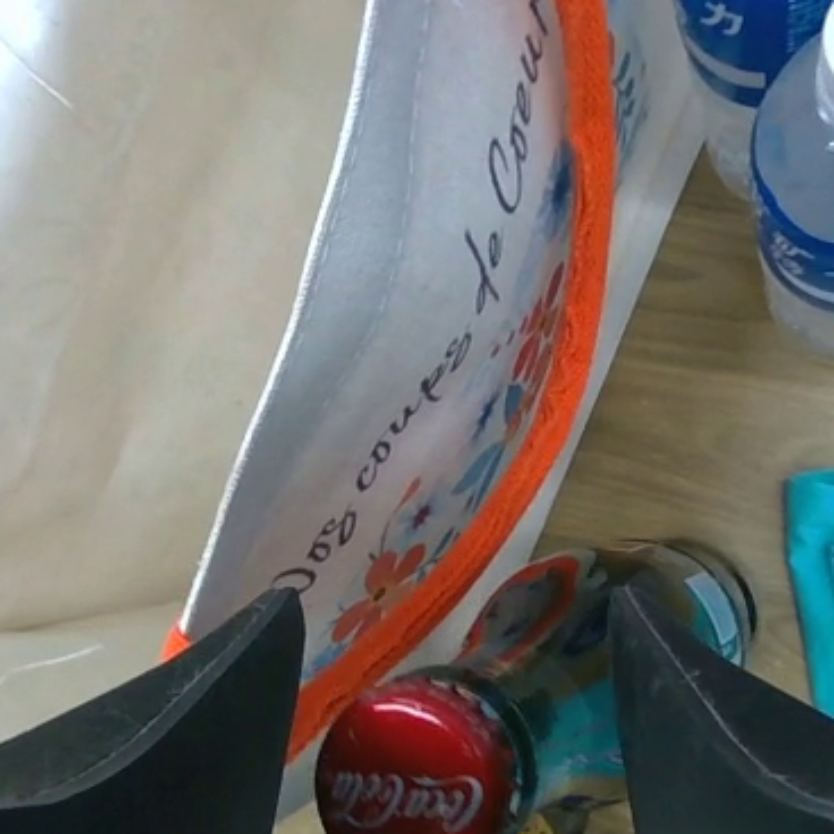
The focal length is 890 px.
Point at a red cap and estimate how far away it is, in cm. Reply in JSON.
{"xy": [418, 764], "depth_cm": 11.3}
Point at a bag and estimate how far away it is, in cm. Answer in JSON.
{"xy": [64, 171], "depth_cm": 25.4}
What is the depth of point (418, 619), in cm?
23.9
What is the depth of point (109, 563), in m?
0.332
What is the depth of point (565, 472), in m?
0.394
